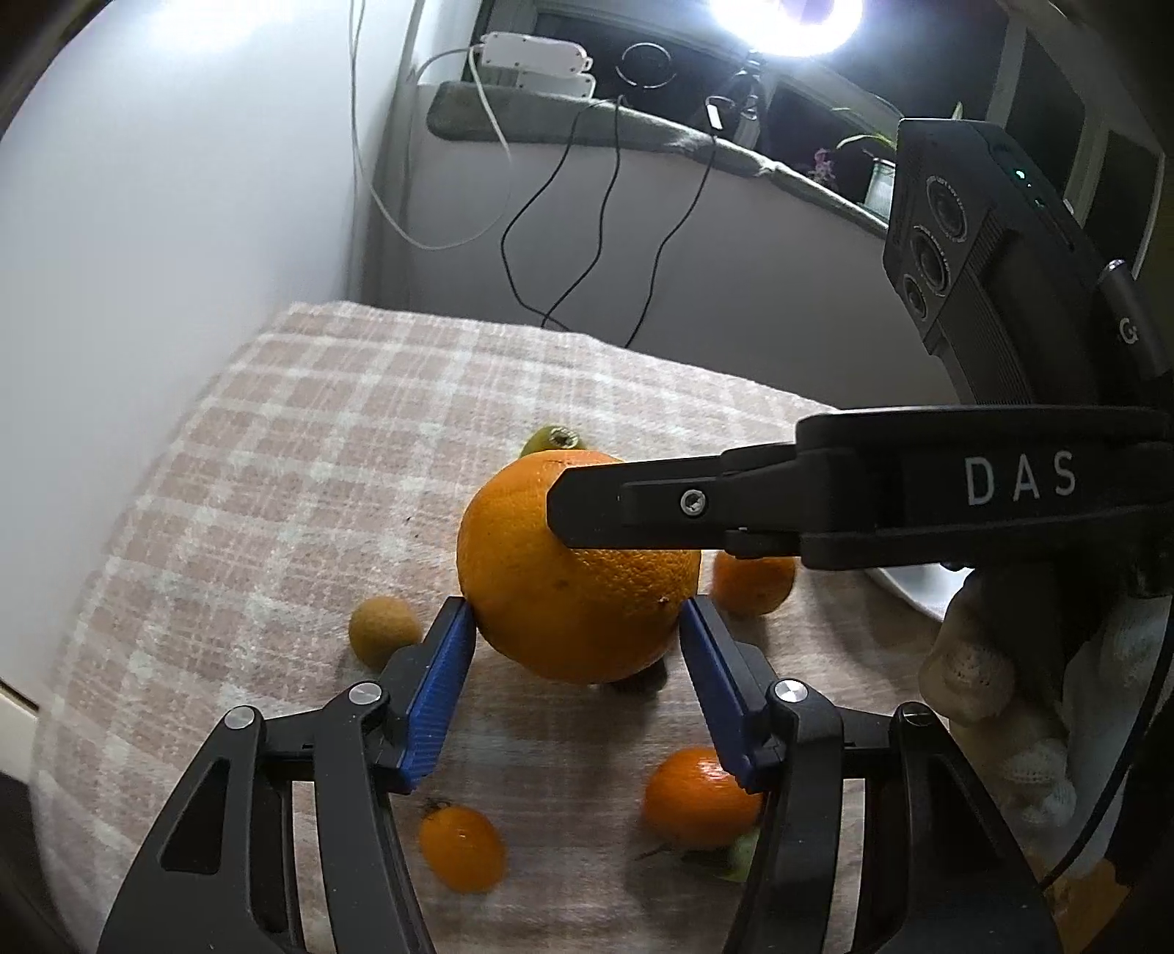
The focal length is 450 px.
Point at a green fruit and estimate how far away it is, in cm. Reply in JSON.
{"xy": [540, 435], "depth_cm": 21.2}
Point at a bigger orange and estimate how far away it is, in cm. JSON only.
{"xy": [585, 617], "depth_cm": 10.8}
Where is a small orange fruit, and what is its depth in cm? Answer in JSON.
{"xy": [695, 803], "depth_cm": 10.6}
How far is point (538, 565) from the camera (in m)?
0.110
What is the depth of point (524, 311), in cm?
57.0
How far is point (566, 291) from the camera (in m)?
0.555
